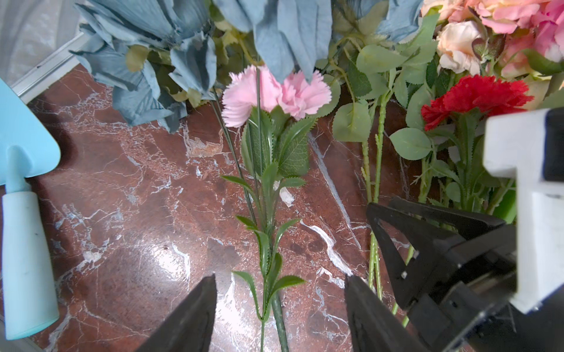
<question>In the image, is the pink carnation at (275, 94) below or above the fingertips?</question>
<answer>above</answer>
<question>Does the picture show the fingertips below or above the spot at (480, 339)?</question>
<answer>above</answer>
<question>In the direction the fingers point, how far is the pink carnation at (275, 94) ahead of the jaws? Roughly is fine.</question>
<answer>7cm</answer>
